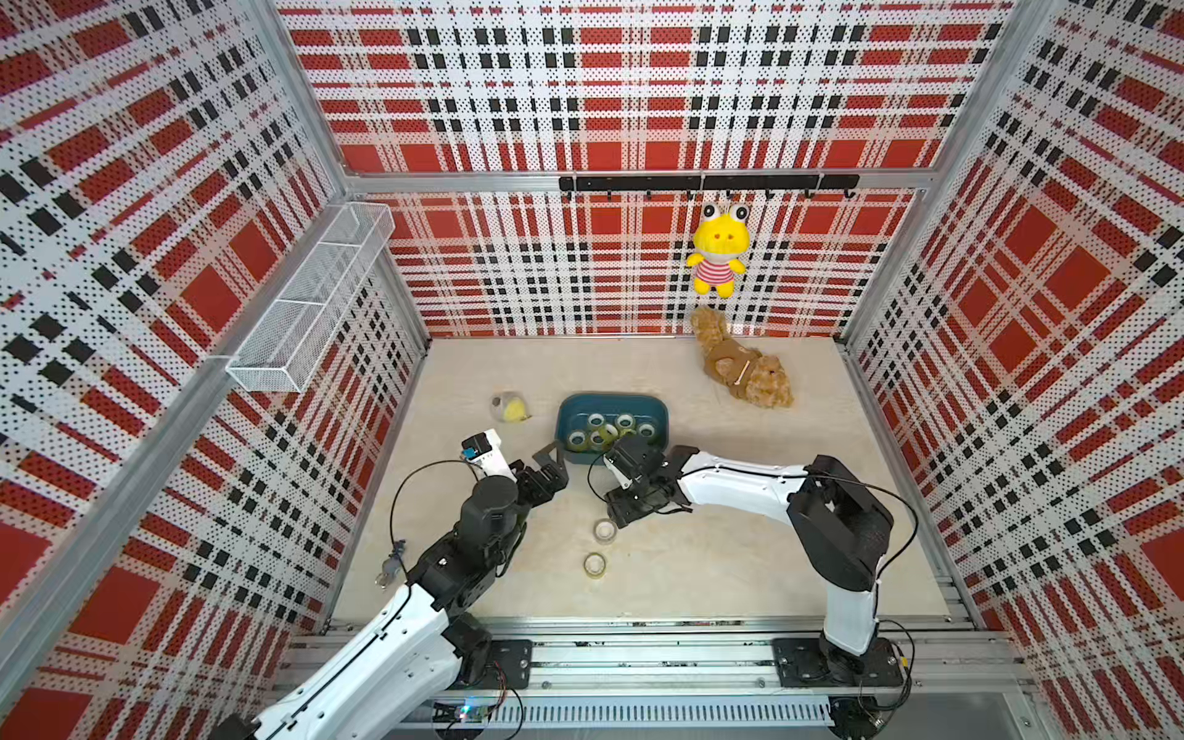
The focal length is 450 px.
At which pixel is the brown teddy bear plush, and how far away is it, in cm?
(752, 376), 104.3 cm
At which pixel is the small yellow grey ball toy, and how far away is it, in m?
(512, 407), 1.028 m
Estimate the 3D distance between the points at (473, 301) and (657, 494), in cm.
79.8
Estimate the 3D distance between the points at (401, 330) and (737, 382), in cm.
87.0
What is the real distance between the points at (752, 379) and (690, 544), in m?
0.394
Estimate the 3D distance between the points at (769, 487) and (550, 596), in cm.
50.2
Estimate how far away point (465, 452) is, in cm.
65.2
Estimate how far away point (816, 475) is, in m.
0.533
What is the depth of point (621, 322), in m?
1.279
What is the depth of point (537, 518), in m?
0.923
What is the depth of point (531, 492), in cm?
68.0
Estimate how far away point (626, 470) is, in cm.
73.8
